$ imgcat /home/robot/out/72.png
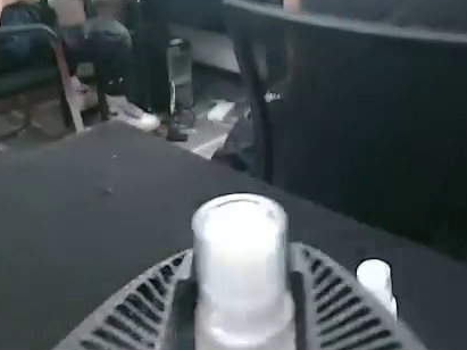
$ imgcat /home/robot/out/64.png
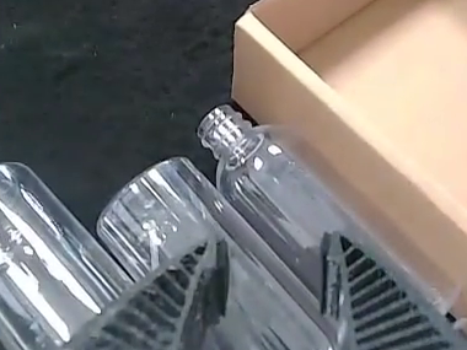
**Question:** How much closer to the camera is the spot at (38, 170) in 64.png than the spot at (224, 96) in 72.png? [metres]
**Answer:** 2.22 meters

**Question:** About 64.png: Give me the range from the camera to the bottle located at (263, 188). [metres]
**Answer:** 0.21 meters

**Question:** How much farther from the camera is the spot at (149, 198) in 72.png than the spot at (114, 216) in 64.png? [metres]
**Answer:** 0.38 meters

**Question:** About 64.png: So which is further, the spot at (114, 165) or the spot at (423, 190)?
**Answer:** the spot at (114, 165)

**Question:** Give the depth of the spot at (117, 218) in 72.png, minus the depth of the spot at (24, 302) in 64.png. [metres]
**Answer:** 0.37 meters

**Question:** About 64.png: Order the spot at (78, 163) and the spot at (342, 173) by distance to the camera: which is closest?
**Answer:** the spot at (342, 173)

